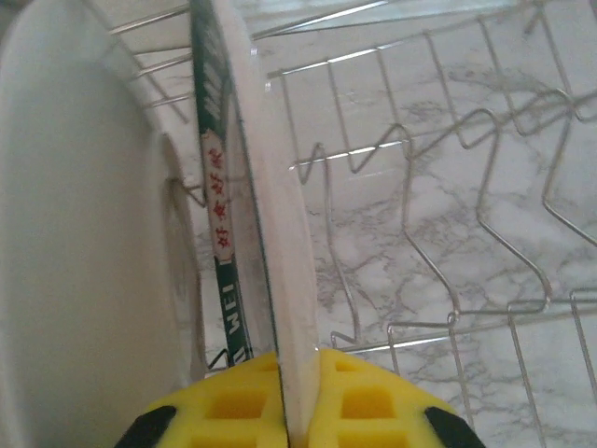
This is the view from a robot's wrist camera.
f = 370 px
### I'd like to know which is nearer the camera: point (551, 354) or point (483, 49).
Point (551, 354).

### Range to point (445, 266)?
~0.218 m.

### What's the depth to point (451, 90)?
~0.232 m.

